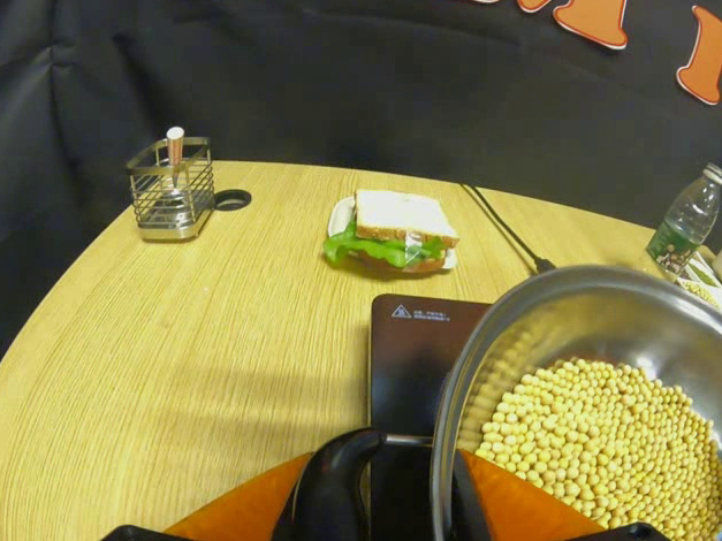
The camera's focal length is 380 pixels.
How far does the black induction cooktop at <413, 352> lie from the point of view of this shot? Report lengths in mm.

approximately 193 millimeters

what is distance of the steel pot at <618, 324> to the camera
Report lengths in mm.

approximately 184 millimeters

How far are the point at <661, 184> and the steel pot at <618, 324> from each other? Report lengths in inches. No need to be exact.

approximately 23 inches

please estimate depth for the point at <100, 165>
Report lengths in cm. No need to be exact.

approximately 53 centimeters

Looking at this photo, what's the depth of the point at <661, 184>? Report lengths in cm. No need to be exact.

approximately 52 centimeters

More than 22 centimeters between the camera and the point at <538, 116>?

yep

